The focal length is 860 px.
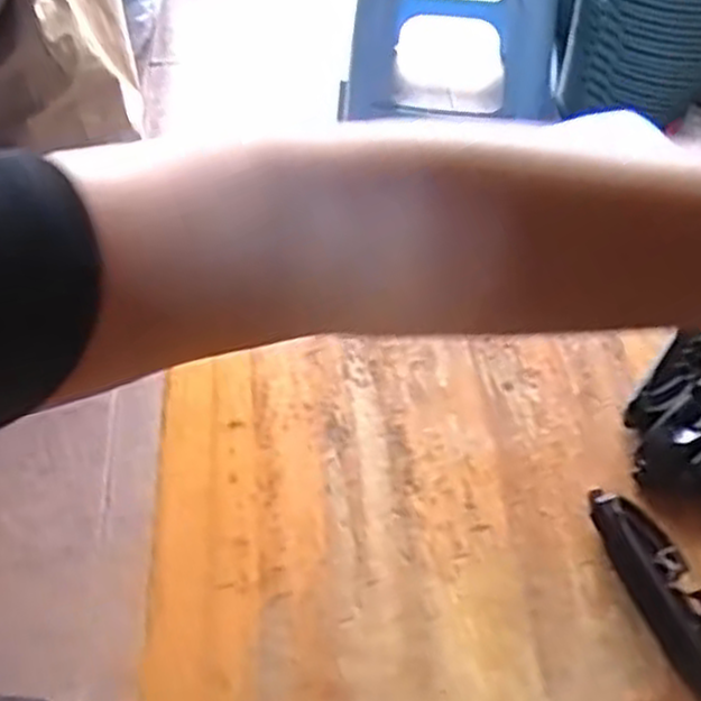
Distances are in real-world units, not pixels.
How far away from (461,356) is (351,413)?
0.059 metres

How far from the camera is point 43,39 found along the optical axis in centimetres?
121.8

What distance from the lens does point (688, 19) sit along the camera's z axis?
123.3 centimetres

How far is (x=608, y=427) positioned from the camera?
0.386 metres

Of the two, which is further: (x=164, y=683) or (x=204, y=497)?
(x=204, y=497)

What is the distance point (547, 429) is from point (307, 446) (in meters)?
0.104

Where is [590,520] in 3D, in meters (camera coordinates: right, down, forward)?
(0.095, 0.065, 0.362)

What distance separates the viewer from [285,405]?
0.392m

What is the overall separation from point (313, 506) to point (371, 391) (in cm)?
6.0

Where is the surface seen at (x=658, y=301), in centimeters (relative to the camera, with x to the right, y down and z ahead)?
(8.8, -1.5, 24.9)

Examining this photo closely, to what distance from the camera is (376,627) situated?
13.36 inches

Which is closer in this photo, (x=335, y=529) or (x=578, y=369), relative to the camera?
(x=335, y=529)

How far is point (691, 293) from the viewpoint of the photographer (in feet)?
0.795

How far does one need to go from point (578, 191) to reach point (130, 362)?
0.144 metres

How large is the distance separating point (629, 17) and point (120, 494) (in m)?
1.018

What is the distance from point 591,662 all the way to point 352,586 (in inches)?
3.50

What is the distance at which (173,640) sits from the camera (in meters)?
0.332

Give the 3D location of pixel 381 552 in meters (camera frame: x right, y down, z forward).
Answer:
(0.012, 0.076, 0.354)

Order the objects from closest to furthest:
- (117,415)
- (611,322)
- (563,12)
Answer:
(611,322) < (117,415) < (563,12)

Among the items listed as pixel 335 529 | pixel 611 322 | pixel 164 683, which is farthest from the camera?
pixel 335 529

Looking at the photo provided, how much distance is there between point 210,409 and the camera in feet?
1.278

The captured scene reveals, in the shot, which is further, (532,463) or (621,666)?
(532,463)

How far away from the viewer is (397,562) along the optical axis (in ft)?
1.157
